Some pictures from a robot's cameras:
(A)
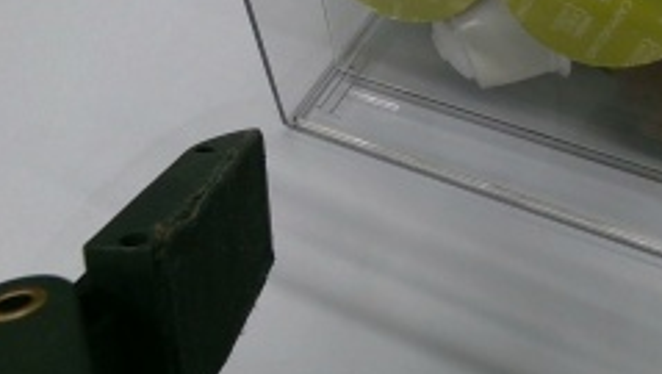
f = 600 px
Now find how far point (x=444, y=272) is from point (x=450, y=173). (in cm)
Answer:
roughly 3.6 cm
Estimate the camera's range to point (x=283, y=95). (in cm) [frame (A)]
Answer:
About 20.1 cm.
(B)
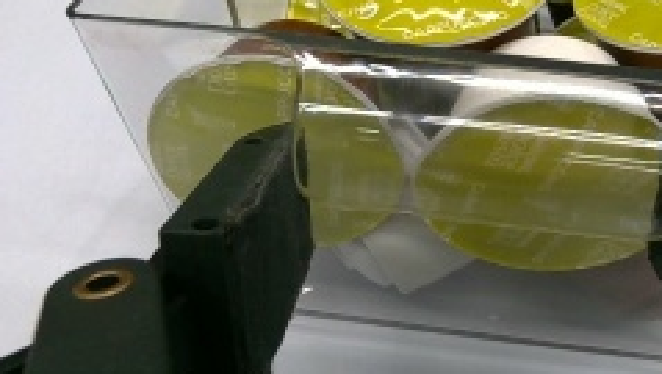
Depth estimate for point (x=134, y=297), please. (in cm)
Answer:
Close to 6.8 cm.
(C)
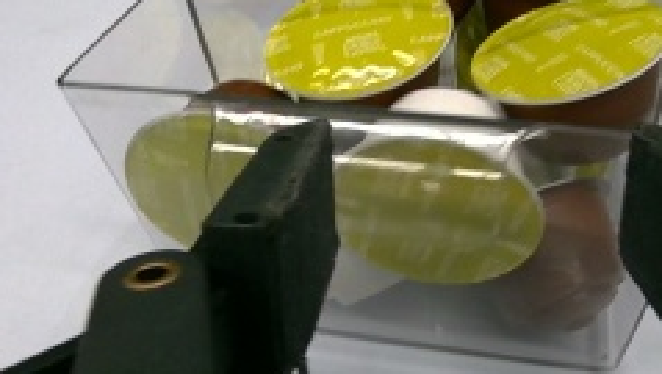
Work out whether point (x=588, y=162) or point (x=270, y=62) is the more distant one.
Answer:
Point (x=270, y=62) is more distant.
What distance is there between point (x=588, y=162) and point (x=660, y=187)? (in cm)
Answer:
Close to 3.5 cm.
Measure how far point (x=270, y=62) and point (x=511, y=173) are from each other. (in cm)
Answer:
Around 7.6 cm, point to point.
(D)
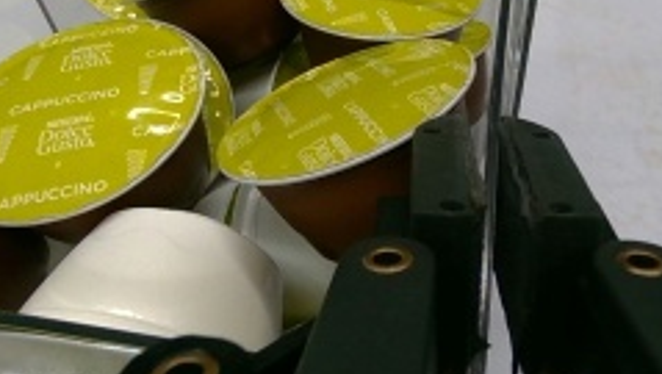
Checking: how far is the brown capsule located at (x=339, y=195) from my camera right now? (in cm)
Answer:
Its depth is about 10.7 cm.
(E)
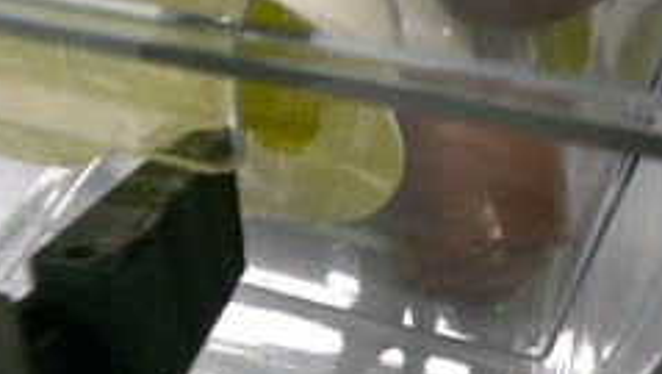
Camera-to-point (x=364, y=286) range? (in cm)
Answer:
Estimated at 14.6 cm.
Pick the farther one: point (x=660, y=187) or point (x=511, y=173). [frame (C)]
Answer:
Point (x=511, y=173) sits farther back.
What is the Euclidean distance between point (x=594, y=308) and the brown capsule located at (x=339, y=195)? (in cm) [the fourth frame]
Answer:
About 5.0 cm apart.
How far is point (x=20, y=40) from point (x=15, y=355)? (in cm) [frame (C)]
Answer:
approx 21.5 cm
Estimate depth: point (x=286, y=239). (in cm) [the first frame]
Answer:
19.0 cm from the camera.
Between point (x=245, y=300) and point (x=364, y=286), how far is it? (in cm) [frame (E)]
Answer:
I get 3.1 cm.
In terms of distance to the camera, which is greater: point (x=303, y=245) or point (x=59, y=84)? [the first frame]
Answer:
It would be point (x=59, y=84).
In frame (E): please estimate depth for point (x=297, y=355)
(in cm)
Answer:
Its depth is about 14.8 cm.
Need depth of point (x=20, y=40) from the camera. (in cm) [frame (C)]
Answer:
The depth is 37.0 cm.
